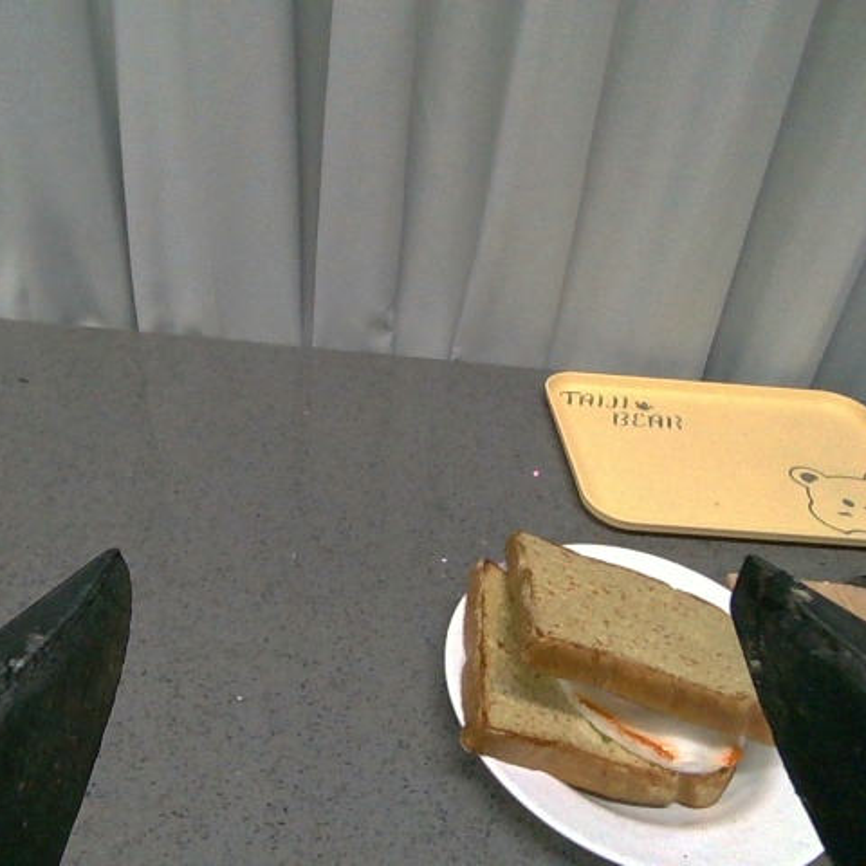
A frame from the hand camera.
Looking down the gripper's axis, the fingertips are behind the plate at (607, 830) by 10.6 cm.
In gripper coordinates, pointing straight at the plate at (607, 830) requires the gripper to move down.
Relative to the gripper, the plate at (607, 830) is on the right.
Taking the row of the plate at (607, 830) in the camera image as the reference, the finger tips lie above it.
